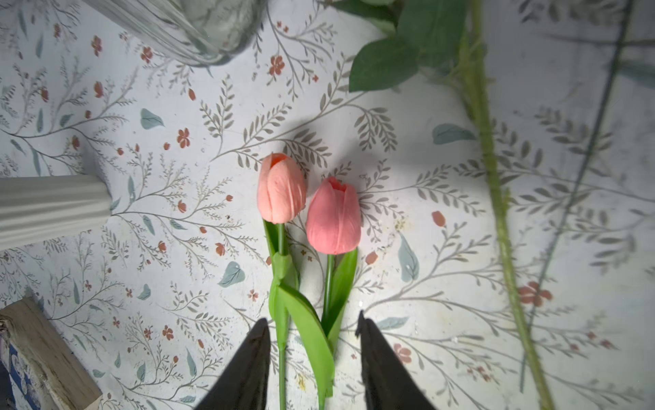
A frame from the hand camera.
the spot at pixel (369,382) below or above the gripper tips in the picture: below
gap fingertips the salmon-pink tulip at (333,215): 55 millimeters
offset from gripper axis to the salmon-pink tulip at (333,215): 8 millimeters right / 24 millimeters up
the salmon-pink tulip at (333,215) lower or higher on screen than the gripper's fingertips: higher
